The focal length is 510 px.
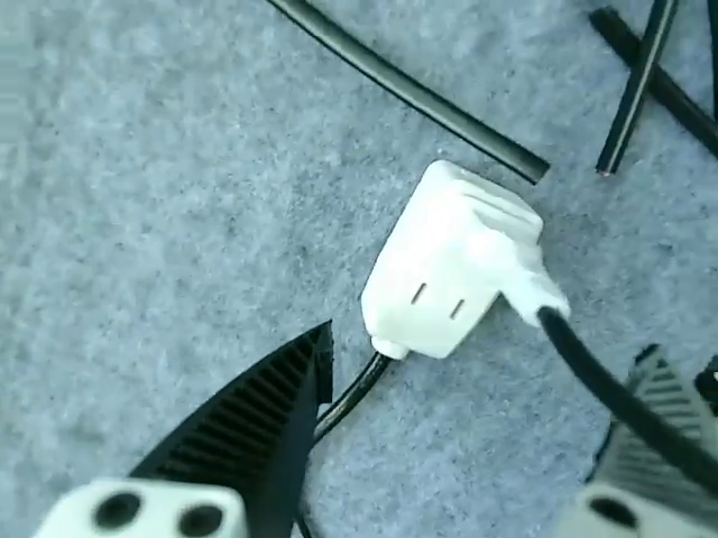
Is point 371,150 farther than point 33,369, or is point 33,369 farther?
point 33,369

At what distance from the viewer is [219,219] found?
152 millimetres

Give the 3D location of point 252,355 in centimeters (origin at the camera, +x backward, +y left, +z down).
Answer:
(-17.2, 3.6, 2.8)

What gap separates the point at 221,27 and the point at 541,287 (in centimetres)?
10.4

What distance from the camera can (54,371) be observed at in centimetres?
17.4

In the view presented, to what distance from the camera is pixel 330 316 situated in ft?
0.544

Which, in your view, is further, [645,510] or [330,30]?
[330,30]

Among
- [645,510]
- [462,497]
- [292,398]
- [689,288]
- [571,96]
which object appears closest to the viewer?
[645,510]

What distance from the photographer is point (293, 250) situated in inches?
6.15

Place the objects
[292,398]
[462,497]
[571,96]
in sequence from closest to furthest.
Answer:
[292,398]
[571,96]
[462,497]

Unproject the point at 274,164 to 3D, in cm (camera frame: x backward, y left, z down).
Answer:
(-14.5, 2.5, -3.1)

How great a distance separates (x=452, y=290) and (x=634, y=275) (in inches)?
2.50

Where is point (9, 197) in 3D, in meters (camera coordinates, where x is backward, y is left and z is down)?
(-0.148, 0.102, -0.022)

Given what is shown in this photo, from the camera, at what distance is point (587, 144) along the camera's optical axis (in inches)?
5.61

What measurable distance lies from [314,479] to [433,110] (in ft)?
0.458

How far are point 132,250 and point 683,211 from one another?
0.167 meters

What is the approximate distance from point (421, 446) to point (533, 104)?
0.122 m

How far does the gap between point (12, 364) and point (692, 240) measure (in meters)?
0.224

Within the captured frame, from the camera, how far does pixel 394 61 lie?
133 millimetres

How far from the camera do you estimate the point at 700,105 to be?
0.137 meters

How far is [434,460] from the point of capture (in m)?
0.188

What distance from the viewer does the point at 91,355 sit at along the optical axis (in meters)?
0.172

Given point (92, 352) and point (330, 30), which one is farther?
point (92, 352)
